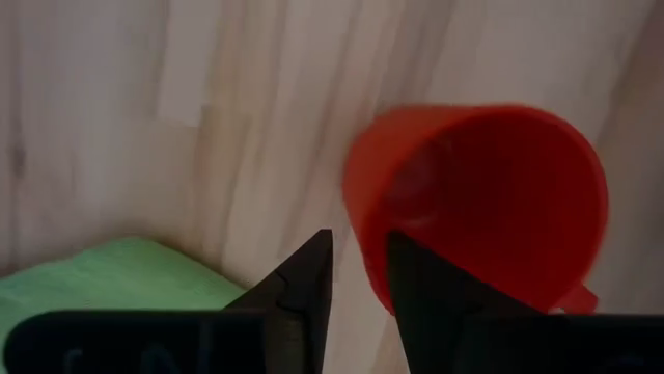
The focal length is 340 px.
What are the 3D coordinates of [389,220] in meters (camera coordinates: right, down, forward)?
(0.033, 0.018, 0.199)

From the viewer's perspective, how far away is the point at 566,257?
12.9 centimetres

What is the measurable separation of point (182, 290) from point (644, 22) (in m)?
0.30

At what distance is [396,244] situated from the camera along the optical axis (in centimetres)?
9.6

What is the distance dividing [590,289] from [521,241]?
130 millimetres

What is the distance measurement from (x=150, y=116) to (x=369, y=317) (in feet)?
0.57

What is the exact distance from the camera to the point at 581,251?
125 millimetres

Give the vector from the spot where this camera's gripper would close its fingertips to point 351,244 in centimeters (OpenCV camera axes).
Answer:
(0.0, 1.4, 9.3)

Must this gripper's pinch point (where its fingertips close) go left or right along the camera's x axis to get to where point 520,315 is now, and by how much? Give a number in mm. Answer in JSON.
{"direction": "right", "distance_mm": 21}

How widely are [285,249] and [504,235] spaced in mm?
118

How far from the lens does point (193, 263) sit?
19.2cm

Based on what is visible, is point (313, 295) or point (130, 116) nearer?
point (313, 295)

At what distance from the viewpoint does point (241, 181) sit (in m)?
0.19

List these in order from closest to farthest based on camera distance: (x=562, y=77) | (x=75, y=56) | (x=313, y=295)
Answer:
(x=313, y=295) → (x=75, y=56) → (x=562, y=77)

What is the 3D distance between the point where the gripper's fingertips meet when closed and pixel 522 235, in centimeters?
8.5

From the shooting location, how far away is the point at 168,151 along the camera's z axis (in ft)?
0.59

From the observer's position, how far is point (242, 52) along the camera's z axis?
171 millimetres

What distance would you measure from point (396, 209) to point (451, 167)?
0.04 meters

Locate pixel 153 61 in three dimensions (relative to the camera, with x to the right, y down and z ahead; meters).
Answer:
(-0.092, -0.065, 0.169)

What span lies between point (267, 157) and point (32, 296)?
5.57 inches

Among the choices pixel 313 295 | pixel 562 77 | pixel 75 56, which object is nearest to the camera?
pixel 313 295

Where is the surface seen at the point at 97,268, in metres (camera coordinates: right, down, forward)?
(-0.123, 0.041, 0.173)

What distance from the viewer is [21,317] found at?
0.577ft

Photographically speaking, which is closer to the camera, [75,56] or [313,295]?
[313,295]

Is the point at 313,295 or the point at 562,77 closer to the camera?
the point at 313,295

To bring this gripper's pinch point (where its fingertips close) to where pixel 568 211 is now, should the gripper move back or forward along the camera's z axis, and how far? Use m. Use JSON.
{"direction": "forward", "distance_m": 0.020}

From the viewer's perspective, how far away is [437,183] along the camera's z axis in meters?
0.20
